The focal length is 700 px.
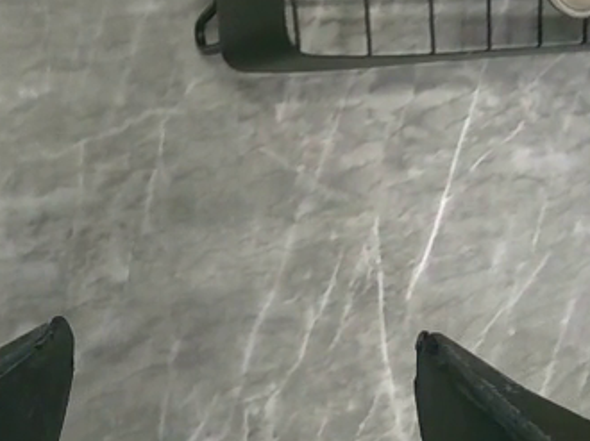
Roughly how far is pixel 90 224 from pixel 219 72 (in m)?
0.083

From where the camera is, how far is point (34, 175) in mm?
264

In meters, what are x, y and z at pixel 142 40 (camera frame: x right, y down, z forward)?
(-0.061, -0.071, 0.280)

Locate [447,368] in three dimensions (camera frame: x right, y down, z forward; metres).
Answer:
(0.027, 0.026, 0.122)

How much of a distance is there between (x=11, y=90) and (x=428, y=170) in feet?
0.668

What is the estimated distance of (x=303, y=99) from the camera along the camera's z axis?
0.320 meters

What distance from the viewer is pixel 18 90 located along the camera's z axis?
0.846 ft

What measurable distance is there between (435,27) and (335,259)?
126 mm

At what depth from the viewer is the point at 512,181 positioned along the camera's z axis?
0.395 metres

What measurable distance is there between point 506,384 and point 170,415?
0.221 meters

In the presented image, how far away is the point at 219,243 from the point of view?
0.306 meters

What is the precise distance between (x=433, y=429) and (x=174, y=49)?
20.5cm

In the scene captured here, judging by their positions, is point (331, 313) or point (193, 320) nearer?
point (193, 320)

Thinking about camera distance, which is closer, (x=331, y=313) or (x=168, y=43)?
(x=168, y=43)

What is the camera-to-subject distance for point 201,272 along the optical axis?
0.304 metres

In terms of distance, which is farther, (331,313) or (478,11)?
(478,11)

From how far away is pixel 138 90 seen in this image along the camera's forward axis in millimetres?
281

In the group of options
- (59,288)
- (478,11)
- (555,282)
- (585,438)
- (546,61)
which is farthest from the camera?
(555,282)

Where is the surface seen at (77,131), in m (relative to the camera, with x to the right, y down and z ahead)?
(-0.084, -0.035, 0.270)

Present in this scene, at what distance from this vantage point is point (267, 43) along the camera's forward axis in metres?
0.242

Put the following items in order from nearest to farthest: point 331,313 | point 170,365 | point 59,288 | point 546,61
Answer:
point 59,288 → point 170,365 → point 331,313 → point 546,61

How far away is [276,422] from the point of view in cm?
33.2

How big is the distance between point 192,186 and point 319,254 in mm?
73
